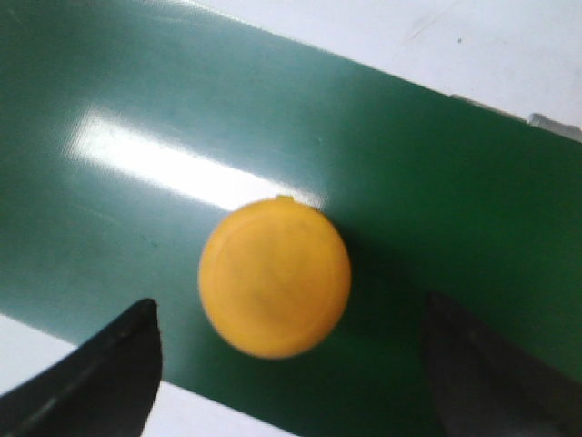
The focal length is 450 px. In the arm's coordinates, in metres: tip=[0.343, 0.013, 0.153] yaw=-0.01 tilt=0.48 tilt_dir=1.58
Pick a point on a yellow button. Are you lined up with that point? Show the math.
Yellow button: at (275, 275)
Where the gripper would land: (299, 324)
Gap right in the image ~ -0.007 m
Gap up in the image ~ 0.014 m
Image right, in the arm's axes = (cos(yaw), sin(yaw)) = (cos(-0.01), sin(-0.01)) = (1.000, -0.010)
Image up, in the arm's axes = (-sin(yaw), cos(yaw)) = (0.010, 1.000)
Move = gap right * image right + gap up * image up = -0.007 * (1.000, -0.010) + 0.014 * (0.010, 1.000) = (-0.007, 0.014) m
New position = tip + move = (0.343, 0.013) + (-0.007, 0.014) = (0.336, 0.027) m
Distance to move = sqrt((-0.007)**2 + 0.014**2) = 0.016 m
Lined up (within 0.02 m)? 0.016 < 0.02, so yes
